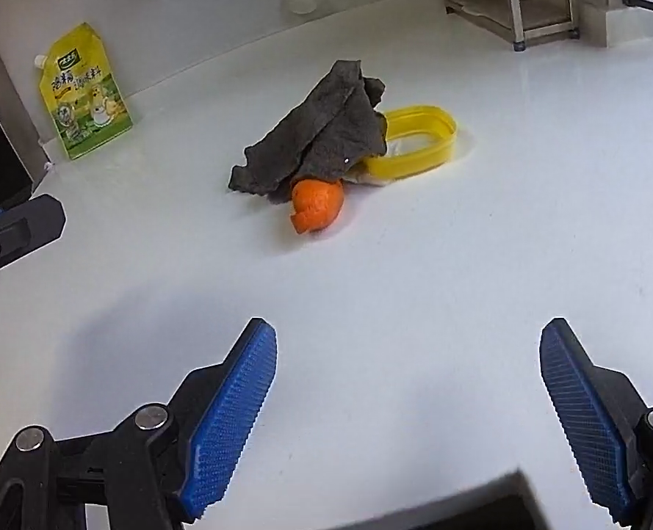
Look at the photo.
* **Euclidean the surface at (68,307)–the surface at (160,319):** 0.115 metres
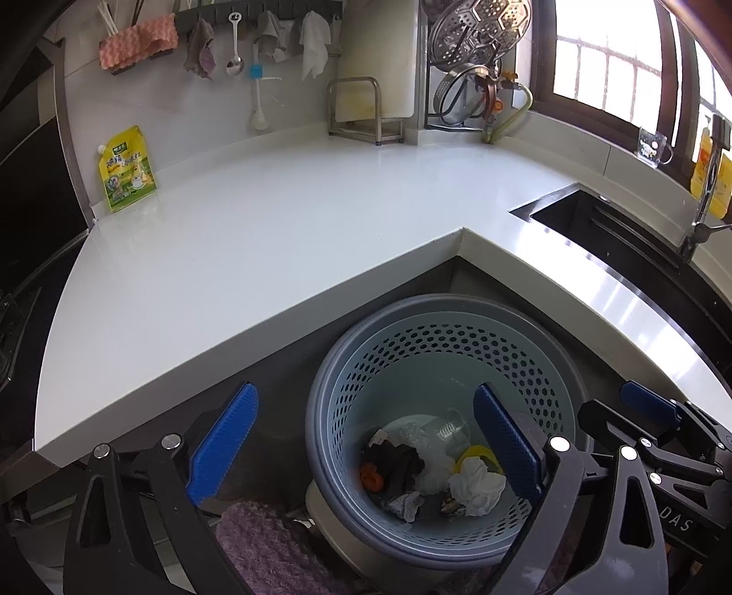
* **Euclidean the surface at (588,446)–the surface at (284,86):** 0.874 metres
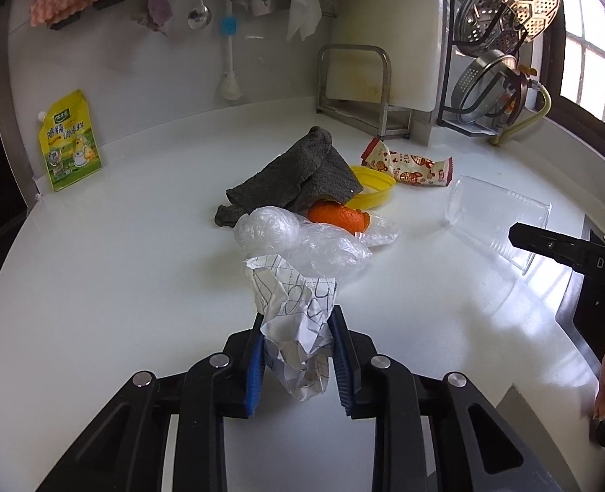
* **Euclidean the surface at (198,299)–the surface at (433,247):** 0.199 metres
